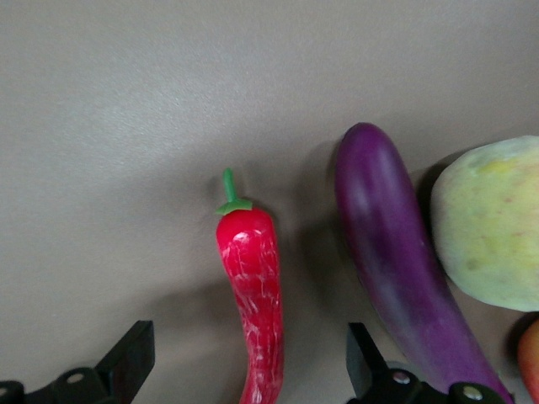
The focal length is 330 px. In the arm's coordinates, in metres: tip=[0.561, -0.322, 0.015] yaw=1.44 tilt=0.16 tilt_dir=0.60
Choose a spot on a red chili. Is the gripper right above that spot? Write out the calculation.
Red chili: pixel (251, 291)
Spot straight below the gripper: (251, 327)
Offset right in the picture ≈ 0.000 m
Offset up in the picture ≈ 0.020 m
Picture right, in the arm's axes = (cos(yaw), sin(yaw)) = (cos(1.44), sin(1.44)) = (0.130, 0.991)
Picture up, in the arm's axes = (-sin(yaw), cos(yaw)) = (-0.991, 0.130)
Move = offset right × picture right + offset up × picture up = 0.000 × (0.130, 0.991) + 0.020 × (-0.991, 0.130) = (-0.020, 0.003) m
Goal = tip + move = (0.561, -0.322) + (-0.020, 0.003) = (0.541, -0.319) m
Distance to move = √((-0.020)² + 0.003²) = 0.02022 m
Lined up (within 0.02 m)? 0.02022 ≥ 0.02, so no
